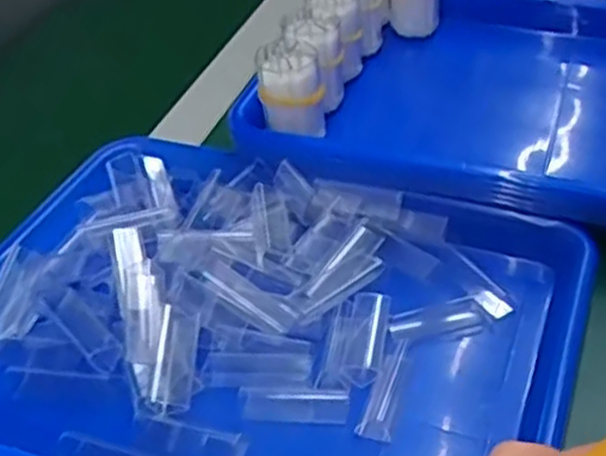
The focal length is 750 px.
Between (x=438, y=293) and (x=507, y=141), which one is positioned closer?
(x=438, y=293)

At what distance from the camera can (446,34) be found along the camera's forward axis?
641mm

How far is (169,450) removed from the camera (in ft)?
1.222

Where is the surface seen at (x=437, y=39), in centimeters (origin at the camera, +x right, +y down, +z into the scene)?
(11.5, -15.8, 64.0)

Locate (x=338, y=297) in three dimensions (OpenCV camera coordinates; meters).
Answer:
(0.020, 0.040, 0.421)

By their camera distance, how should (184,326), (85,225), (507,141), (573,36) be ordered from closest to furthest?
1. (184,326)
2. (85,225)
3. (507,141)
4. (573,36)

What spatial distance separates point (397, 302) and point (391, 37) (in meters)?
0.300

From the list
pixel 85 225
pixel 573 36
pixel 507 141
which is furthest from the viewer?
pixel 573 36

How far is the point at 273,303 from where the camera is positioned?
0.418 meters

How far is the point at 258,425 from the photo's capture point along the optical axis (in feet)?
1.233

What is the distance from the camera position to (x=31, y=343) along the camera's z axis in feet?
1.353

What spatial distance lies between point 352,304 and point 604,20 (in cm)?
36.2

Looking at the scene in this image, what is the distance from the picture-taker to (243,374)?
1.287ft

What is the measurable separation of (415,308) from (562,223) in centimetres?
10.8

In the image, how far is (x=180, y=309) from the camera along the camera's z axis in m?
0.415

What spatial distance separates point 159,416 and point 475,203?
22.6 cm

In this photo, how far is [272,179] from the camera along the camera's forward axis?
19.53 inches

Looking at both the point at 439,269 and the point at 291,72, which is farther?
the point at 291,72

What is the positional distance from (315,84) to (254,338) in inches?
7.19

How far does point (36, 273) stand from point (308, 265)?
151mm

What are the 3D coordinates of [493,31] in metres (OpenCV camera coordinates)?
(0.163, -0.167, 0.639)

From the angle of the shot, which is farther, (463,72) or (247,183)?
(463,72)

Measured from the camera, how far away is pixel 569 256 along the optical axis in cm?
43.8
